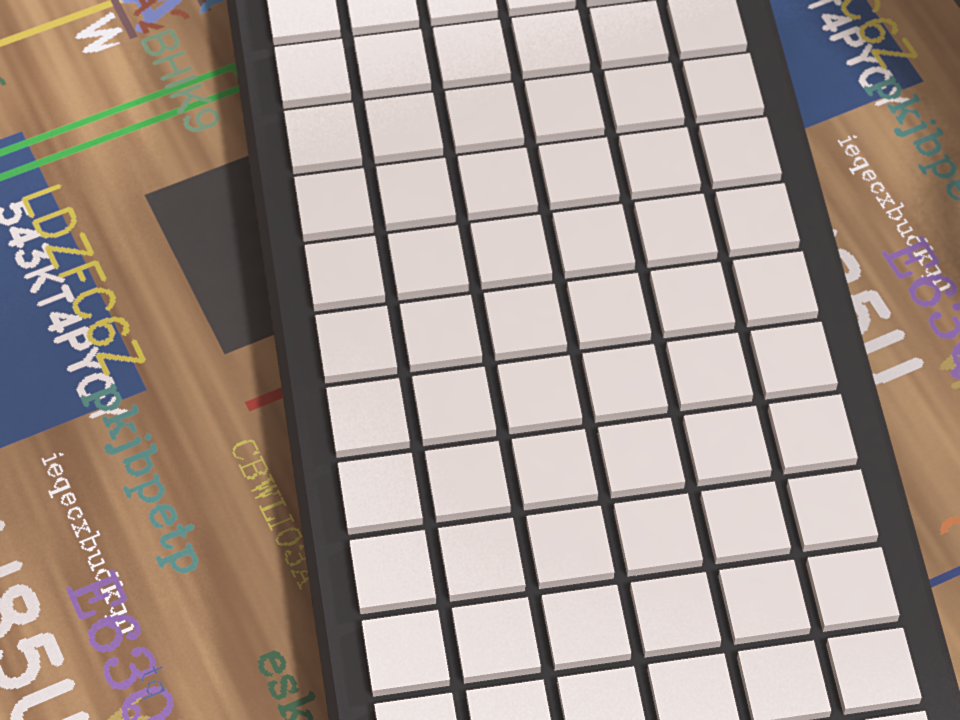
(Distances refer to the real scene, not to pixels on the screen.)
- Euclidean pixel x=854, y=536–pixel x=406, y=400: 4.0 inches
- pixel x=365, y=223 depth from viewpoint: 24.0 inches
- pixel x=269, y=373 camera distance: 24.0 inches
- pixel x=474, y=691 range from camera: 21.6 inches
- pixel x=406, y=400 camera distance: 23.2 inches
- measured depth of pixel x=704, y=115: 24.7 inches
